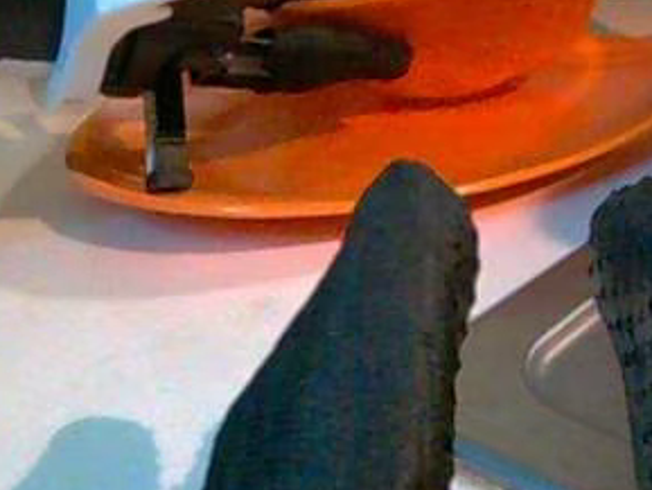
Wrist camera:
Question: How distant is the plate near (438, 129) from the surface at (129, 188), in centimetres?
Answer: In the real scene, the surface at (129, 188) and the plate near (438, 129) are separated by 10.9cm, point to point.

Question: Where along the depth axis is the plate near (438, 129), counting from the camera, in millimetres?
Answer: From the lens, the plate near (438, 129) is about 327mm away.

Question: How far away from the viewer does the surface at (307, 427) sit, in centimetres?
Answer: Looking through the camera, the surface at (307, 427) is about 6.5cm away.

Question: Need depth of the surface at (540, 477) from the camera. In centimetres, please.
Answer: Along the camera's viewing axis, the surface at (540, 477) is 17.3cm out.

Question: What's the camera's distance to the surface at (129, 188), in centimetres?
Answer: The distance from the camera to the surface at (129, 188) is 29.3cm.

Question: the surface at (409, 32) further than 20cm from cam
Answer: yes

